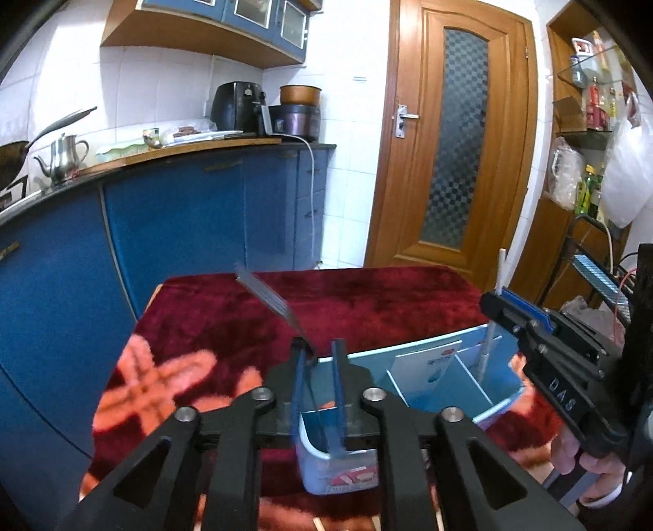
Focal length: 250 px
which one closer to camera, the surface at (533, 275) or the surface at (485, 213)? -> The surface at (533, 275)
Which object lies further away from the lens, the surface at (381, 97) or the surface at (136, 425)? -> The surface at (381, 97)
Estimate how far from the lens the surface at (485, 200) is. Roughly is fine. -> 44 inches
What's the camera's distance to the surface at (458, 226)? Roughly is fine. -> 49 inches
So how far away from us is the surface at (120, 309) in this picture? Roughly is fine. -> 17 inches
